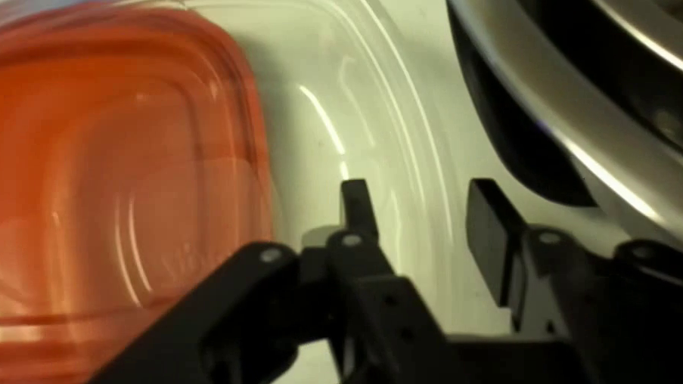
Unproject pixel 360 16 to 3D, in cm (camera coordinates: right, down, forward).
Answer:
(0.9, -8.7, 27.0)

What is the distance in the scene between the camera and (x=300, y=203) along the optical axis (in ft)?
0.809

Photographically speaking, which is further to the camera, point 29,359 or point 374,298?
point 29,359

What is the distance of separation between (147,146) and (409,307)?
0.177 metres

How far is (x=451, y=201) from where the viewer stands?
248 mm

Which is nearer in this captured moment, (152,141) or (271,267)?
(271,267)

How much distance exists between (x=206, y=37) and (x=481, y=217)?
0.489ft

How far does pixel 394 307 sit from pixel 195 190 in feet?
0.520

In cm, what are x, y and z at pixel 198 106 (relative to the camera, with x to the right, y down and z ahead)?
(-6.4, -3.8, 24.3)

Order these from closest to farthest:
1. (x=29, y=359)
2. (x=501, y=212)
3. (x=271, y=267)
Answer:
1. (x=271, y=267)
2. (x=501, y=212)
3. (x=29, y=359)

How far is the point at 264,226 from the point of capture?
233 millimetres

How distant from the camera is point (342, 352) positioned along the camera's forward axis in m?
0.124

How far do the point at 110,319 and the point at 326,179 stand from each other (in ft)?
0.348

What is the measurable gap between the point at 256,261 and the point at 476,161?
160mm

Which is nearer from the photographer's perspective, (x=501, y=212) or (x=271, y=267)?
(x=271, y=267)

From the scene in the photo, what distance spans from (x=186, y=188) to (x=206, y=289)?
0.137 metres

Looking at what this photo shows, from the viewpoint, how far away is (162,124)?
0.795ft

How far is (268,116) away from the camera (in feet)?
0.845

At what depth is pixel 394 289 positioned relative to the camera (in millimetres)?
102

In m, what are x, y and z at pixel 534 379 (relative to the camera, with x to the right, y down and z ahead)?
(0.030, 0.030, 0.091)

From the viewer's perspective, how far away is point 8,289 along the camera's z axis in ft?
0.713

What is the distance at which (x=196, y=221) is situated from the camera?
0.234 meters

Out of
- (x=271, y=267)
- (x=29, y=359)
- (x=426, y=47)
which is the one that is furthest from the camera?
(x=426, y=47)
